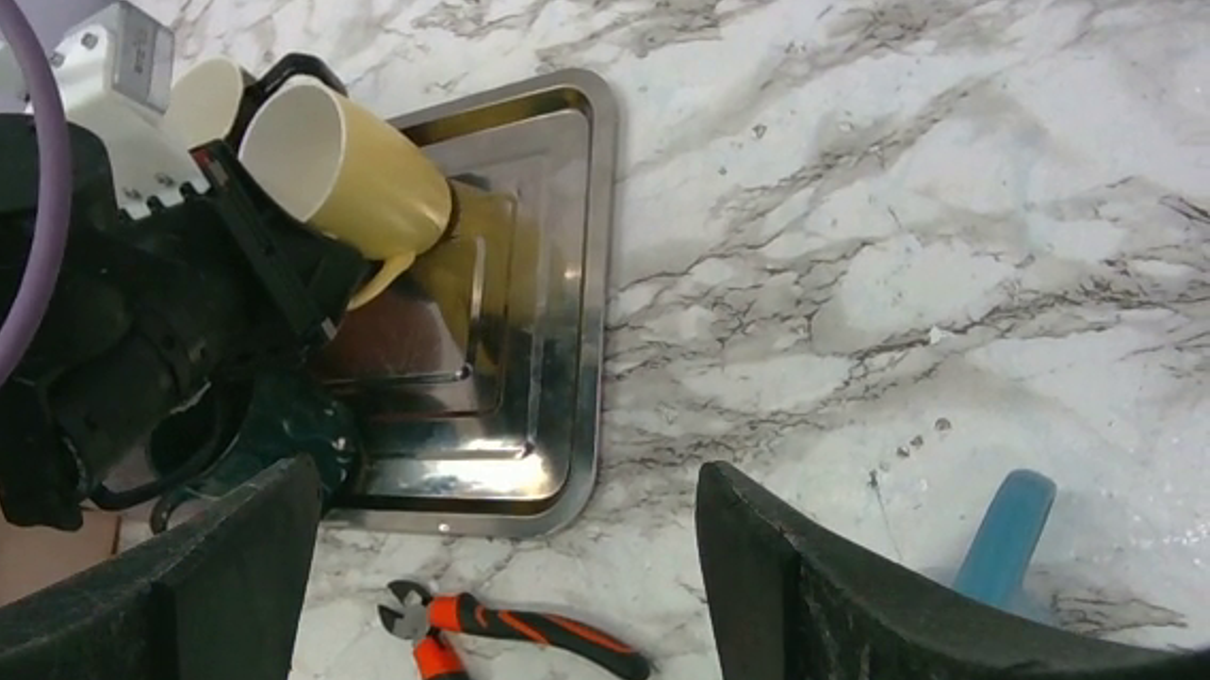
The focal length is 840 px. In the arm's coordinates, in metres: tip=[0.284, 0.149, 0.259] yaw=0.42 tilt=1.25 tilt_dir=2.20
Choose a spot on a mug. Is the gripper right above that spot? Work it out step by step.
Mug: pixel (322, 154)
Spot straight below the gripper: (835, 572)
Offset right in the picture ≈ -0.225 m
Offset up in the picture ≈ 0.232 m
Picture right, in the arm's axes = (cos(yaw), sin(yaw)) = (cos(0.42), sin(0.42)) = (0.913, 0.408)
Picture up, in the arm's axes = (-sin(yaw), cos(yaw)) = (-0.408, 0.913)
Move = offset right · picture right + offset up · picture up = -0.225 · (0.913, 0.408) + 0.232 · (-0.408, 0.913) = (-0.300, 0.120) m
New position = tip + move = (0.284, 0.149) + (-0.300, 0.120) = (-0.016, 0.269) m
Distance to move = √((-0.300)² + 0.120²) = 0.323 m
Lined up (within 0.02 m)? 0.323 ≥ 0.02, so no
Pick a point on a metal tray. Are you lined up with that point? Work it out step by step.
Metal tray: pixel (469, 367)
Spot straight below the gripper: (835, 572)
Offset right in the picture ≈ -0.184 m
Offset up in the picture ≈ 0.124 m
Picture right, in the arm's axes = (cos(yaw), sin(yaw)) = (cos(0.42), sin(0.42)) = (0.913, 0.408)
Picture up, in the arm's axes = (-sin(yaw), cos(yaw)) = (-0.408, 0.913)
Move = offset right · picture right + offset up · picture up = -0.184 · (0.913, 0.408) + 0.124 · (-0.408, 0.913) = (-0.219, 0.038) m
New position = tip + move = (0.284, 0.149) + (-0.219, 0.038) = (0.065, 0.187) m
Distance to move = √((-0.219)² + 0.038²) = 0.222 m
Lined up (within 0.02 m)? 0.222 ≥ 0.02, so no
